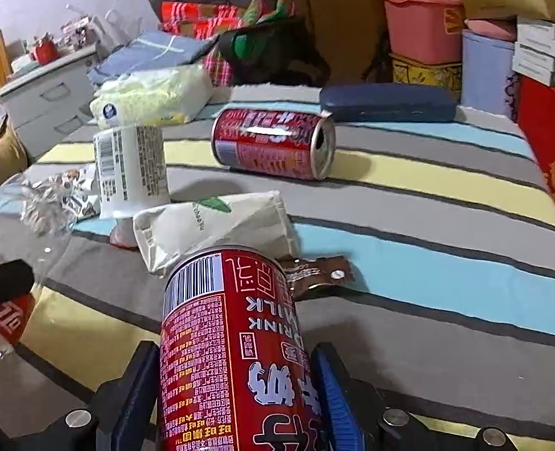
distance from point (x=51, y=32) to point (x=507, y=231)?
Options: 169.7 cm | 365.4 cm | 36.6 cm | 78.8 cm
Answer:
169.7 cm
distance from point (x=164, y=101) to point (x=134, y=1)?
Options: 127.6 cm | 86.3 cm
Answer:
127.6 cm
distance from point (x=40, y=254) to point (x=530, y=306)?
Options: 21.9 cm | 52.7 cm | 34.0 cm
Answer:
34.0 cm
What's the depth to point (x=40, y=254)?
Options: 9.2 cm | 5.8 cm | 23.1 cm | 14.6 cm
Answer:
23.1 cm
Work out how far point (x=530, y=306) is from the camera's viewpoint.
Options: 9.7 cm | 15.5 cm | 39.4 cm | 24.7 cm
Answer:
15.5 cm
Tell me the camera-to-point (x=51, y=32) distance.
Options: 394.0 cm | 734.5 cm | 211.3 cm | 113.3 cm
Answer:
113.3 cm
